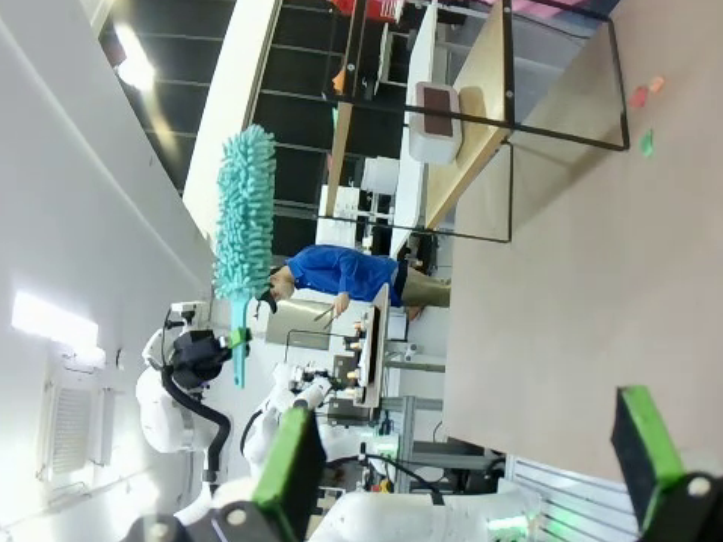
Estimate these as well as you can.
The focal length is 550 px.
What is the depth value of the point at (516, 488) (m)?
1.00 metres.

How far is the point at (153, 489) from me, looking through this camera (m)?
4.13 metres.

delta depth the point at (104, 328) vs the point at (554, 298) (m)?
2.50 metres.

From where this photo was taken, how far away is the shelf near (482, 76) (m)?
0.63 metres.

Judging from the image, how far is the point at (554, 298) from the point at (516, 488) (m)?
0.50 metres.

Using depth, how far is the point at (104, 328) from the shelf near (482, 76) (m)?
3.18 metres.

